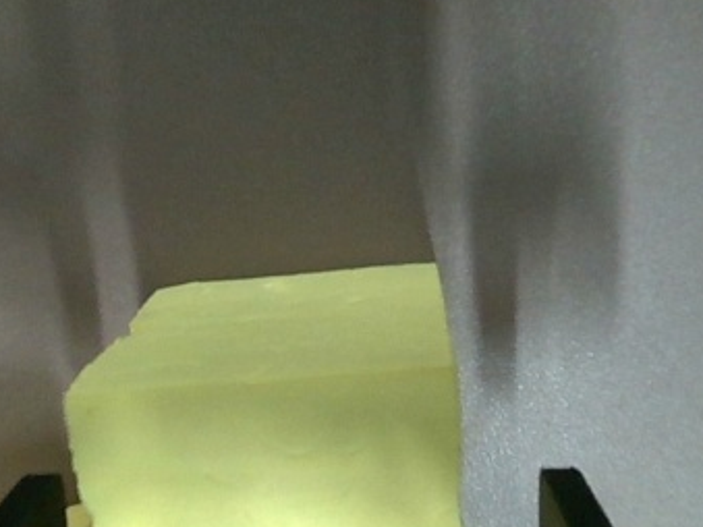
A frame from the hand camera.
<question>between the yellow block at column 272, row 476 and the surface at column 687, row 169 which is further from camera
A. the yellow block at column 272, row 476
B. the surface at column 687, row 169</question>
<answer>B. the surface at column 687, row 169</answer>
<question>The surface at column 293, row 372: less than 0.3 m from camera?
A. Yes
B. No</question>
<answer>A. Yes</answer>
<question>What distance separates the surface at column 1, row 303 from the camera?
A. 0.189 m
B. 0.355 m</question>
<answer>A. 0.189 m</answer>
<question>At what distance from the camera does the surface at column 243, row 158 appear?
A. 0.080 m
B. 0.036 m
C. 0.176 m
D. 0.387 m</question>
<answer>C. 0.176 m</answer>
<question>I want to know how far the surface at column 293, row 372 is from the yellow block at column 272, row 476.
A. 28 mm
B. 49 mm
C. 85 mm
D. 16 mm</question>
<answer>D. 16 mm</answer>
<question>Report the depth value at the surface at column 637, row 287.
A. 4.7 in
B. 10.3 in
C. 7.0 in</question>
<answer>C. 7.0 in</answer>
